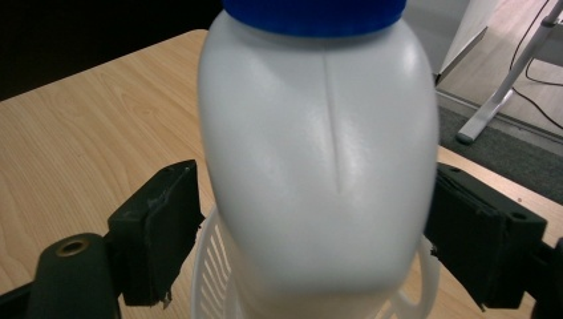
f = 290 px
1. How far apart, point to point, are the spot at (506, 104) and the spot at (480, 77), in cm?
The distance separating the spot at (506, 104) and the spot at (480, 77) is roughly 22.1 cm.
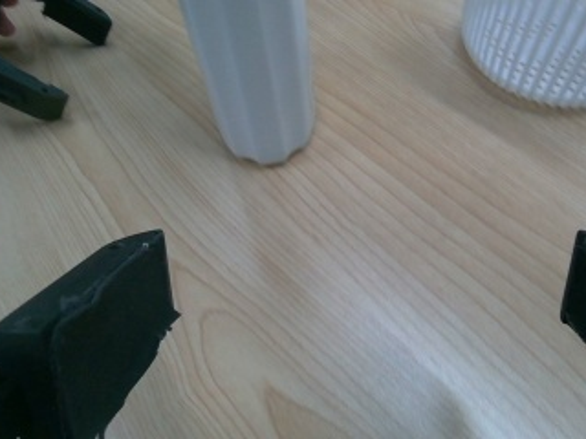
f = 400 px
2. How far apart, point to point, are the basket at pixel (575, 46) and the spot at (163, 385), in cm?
The distance separating the basket at pixel (575, 46) and the spot at (163, 385) is roughly 24.4 cm.
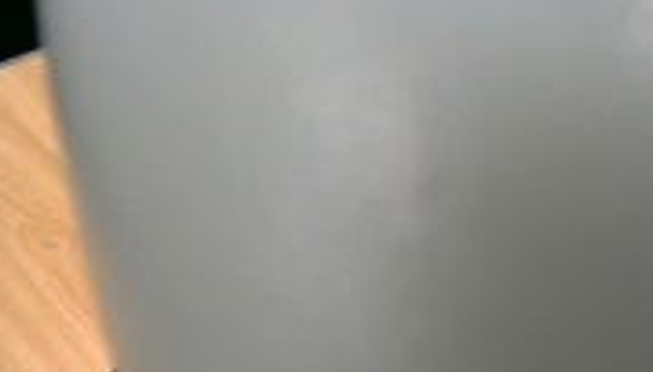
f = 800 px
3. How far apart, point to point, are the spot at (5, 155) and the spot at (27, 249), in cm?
The distance separating the spot at (5, 155) and the spot at (27, 249) is roughly 8.4 cm.
